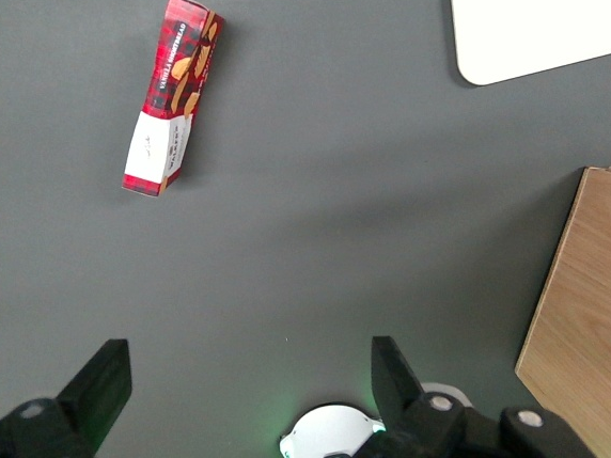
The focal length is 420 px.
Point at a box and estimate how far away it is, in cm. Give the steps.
Location: (191, 28)
Endpoints: (142, 193), (198, 4)
Apparent size = √((198 - 142)² + (193 - 4)²) = 197 px
Real size ≈ 21.6 cm
Distance from the camera = focal length × real size / apparent size = 420 × 21.6 / 197 = 46.1 cm
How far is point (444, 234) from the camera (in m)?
0.609
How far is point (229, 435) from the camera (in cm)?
72.9
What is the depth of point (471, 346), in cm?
67.8
